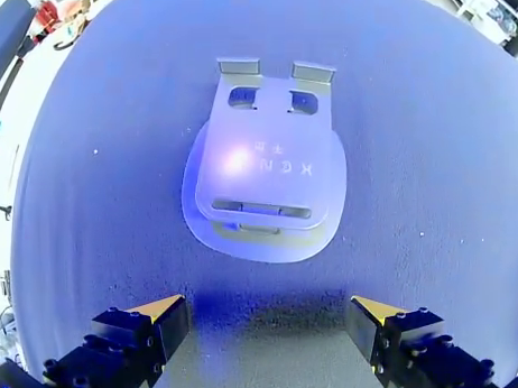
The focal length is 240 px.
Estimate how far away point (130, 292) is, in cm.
10.9
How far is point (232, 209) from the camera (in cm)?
10.1
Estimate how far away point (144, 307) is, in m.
0.084
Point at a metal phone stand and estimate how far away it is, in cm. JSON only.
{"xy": [265, 166], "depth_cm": 10.0}
